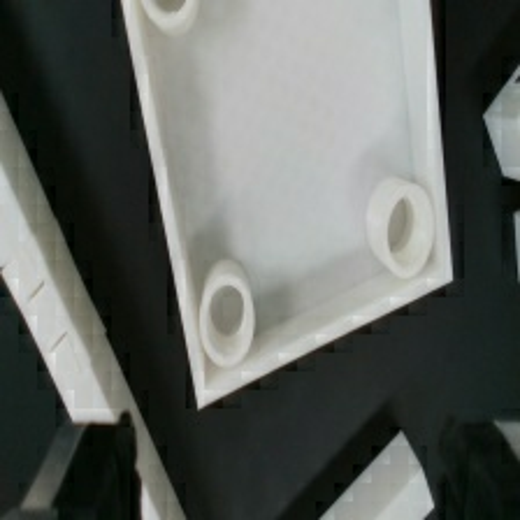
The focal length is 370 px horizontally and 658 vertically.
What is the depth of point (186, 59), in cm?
21.9
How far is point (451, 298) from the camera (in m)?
0.262
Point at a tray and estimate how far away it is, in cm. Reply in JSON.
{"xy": [295, 149], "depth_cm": 23.3}
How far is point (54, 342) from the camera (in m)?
0.204
